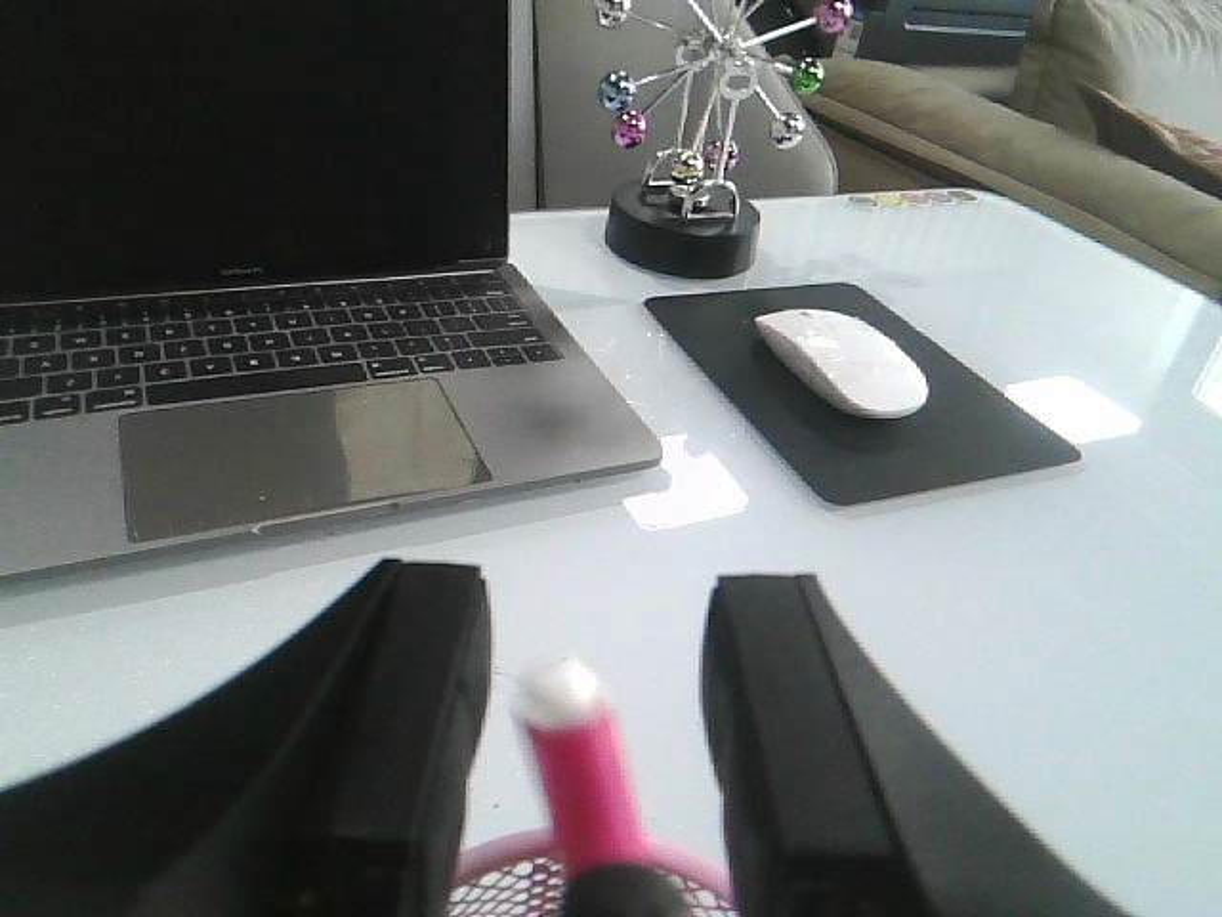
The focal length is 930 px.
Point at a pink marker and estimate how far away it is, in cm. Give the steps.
Location: (566, 715)
Edge pixels: (541, 779), (623, 755)
Size in the image = √((623 − 541)² + (779 − 755)²) = 85 px
Physical size ≈ 1.4 cm
Distance = focal length × physical size / size in the image = 930 × 1.4 / 85 = 15.3 cm
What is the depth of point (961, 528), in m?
0.429
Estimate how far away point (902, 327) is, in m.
0.596
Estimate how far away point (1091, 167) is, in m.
1.260
